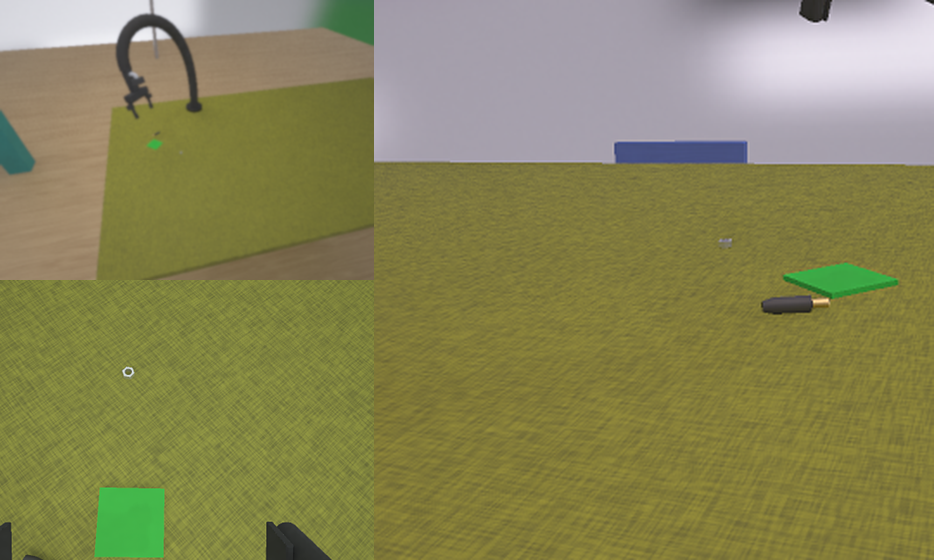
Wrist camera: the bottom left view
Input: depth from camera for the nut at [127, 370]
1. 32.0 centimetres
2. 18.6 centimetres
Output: 1.
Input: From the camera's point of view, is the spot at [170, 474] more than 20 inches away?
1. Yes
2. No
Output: 2.
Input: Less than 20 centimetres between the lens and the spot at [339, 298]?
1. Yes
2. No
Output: 2.
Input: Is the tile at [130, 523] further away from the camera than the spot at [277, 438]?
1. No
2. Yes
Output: 1.
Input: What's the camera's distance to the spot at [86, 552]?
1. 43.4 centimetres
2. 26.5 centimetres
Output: 2.
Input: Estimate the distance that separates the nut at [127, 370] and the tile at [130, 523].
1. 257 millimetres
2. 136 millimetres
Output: 2.
